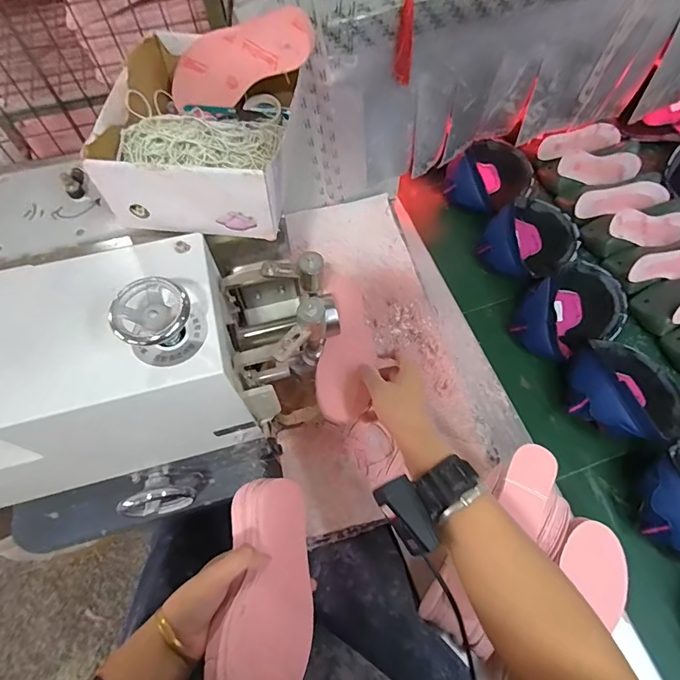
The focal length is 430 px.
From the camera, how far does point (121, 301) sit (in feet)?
1.24

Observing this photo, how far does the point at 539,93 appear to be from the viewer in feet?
2.57

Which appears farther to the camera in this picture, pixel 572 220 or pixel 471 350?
pixel 572 220

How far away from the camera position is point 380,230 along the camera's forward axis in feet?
2.64

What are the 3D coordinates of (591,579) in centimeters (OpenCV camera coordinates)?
(28.9, 27.5, 48.4)

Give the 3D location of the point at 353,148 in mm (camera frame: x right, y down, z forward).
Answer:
(23, -325, 744)

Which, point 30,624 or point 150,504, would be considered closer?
point 150,504

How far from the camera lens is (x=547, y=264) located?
836mm

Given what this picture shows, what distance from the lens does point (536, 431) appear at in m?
0.68

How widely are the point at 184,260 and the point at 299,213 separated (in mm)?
413

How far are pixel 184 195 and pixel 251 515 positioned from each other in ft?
1.12

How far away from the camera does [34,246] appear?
0.49 m

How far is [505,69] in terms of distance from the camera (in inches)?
27.99

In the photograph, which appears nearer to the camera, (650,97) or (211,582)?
(211,582)

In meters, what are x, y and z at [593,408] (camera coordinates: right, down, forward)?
(0.371, 0.100, 0.623)

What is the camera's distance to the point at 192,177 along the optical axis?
417 mm

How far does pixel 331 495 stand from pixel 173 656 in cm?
26.3

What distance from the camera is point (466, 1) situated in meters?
0.60

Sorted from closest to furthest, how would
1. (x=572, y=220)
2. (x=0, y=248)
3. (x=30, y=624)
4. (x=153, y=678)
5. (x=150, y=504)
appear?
(x=153, y=678) → (x=0, y=248) → (x=150, y=504) → (x=572, y=220) → (x=30, y=624)

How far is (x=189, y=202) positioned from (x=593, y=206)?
2.507 feet

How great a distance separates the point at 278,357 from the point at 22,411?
0.23 metres

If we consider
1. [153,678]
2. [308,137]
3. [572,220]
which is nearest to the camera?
[153,678]

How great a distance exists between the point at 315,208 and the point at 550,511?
2.085ft
